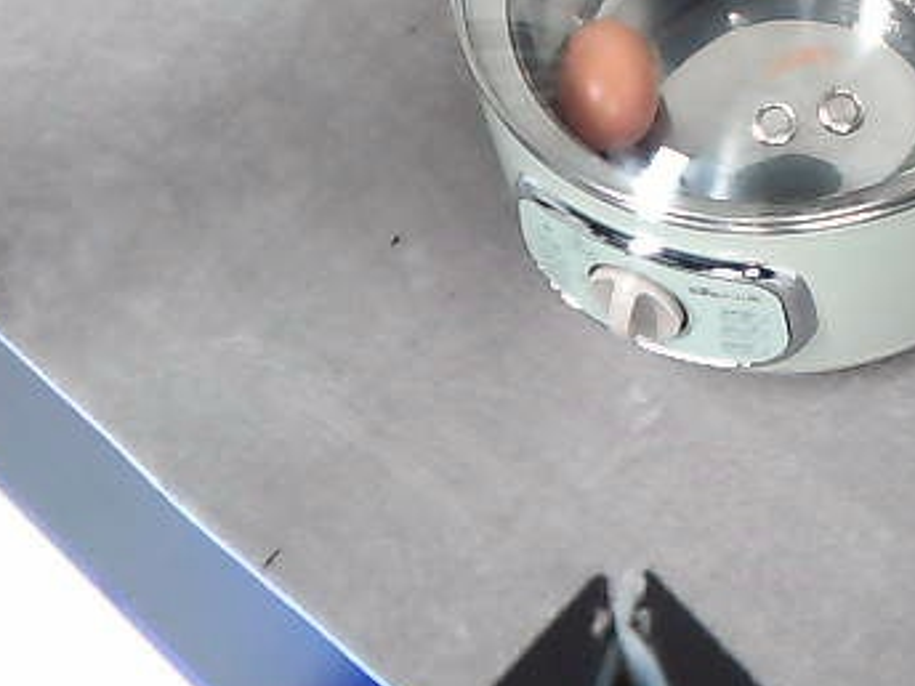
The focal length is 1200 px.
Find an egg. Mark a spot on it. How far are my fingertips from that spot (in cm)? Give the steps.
Where the fingertips would meet: pixel (623, 605), depth ≈ 13.4 cm
Egg: pixel (607, 78), depth ≈ 47.6 cm
Forward = object depth − fingertip depth = 47.6 − 13.4 = 34.2 cm
Right of the fingertips ≈ -0.7 cm
Down from the fingertips ≈ -14.3 cm
Total distance = √(forward² + right² + down²) = √(34.2² + (-0.7)² + (-14.3)²) = 37.1 cm
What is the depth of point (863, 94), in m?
0.527
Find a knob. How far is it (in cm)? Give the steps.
Location: (642, 312)
Edge pixels: (592, 286), (682, 331)
Apparent size = √((682 − 592)² + (331 − 286)²) = 101 px
Actual size ≈ 3.7 cm
Distance = focal length × actual size ÷ apparent size = 1200 × 3.7 ÷ 101 = 44.0 cm
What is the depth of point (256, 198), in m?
0.585
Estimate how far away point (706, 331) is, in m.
0.440
